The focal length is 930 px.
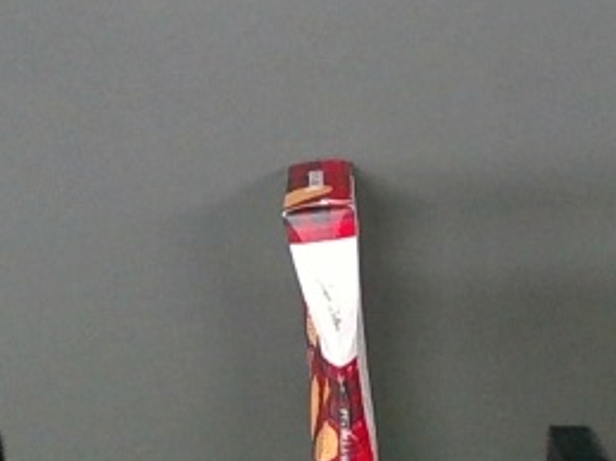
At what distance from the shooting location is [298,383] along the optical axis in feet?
2.152

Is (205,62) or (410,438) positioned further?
(410,438)

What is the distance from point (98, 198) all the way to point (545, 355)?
323 millimetres

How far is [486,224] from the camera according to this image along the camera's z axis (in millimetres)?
616

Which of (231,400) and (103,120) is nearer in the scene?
(103,120)

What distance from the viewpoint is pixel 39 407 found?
670mm

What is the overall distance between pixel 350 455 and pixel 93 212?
0.233 meters

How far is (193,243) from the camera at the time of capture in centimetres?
62.9

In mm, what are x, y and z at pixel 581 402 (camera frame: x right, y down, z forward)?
(191, 119, 650)

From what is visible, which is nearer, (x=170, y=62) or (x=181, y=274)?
(x=170, y=62)

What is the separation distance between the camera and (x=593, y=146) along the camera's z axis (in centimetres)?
59.7

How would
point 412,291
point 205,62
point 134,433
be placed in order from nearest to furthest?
point 205,62, point 412,291, point 134,433

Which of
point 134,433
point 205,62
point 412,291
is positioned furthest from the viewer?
point 134,433

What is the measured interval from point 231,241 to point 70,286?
0.382ft

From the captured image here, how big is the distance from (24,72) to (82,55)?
0.130ft

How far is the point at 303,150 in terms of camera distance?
0.607 meters

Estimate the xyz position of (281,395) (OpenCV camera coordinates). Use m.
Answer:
(-0.018, 0.114, 0.659)

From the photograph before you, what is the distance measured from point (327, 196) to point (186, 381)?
0.202 meters

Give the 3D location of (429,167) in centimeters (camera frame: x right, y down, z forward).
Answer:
(8.0, -4.2, 60.6)

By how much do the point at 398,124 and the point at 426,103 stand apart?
2.3 centimetres

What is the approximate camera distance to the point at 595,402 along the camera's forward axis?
25.57 inches

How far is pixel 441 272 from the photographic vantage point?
627 mm

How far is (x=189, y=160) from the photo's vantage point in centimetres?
61.2
